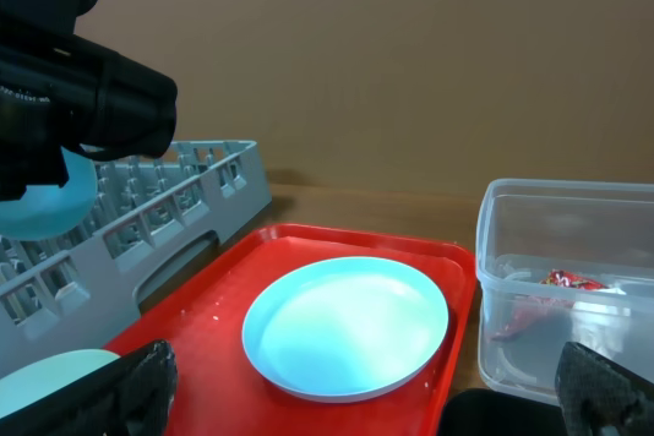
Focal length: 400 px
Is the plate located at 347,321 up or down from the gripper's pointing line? Down.
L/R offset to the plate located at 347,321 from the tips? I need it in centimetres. Left: 2.0 centimetres.
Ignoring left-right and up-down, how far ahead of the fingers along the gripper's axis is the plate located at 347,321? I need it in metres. Approx. 0.228 metres.
